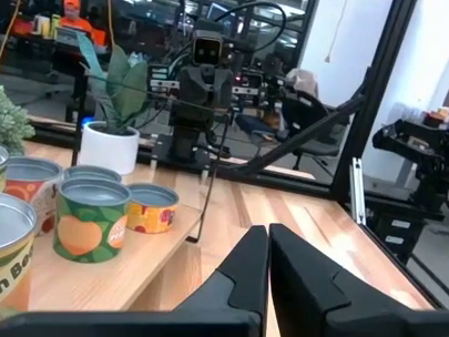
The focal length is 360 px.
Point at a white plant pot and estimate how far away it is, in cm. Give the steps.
Position in the image: (109, 151)
Edge pixels: (81, 142), (137, 153)
Apparent size = √((137 - 81)² + (153 - 142)²) = 57 px
Physical size ≈ 9.6 cm
Depth = focal length · physical size / apparent size = 360 · 9.6 / 57 = 60.6 cm
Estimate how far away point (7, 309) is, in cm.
16.7
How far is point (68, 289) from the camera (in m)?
0.278
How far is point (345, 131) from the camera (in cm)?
83.7
